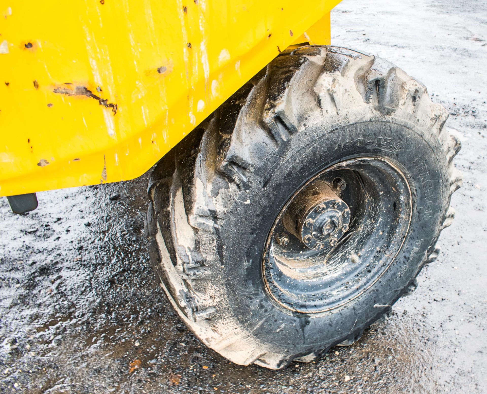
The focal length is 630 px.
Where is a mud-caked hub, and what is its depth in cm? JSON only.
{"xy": [317, 216], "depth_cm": 159.8}
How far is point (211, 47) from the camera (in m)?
1.199
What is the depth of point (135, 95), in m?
1.147
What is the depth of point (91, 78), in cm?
110.3
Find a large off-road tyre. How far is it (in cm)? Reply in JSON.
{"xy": [302, 207], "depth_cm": 160.3}
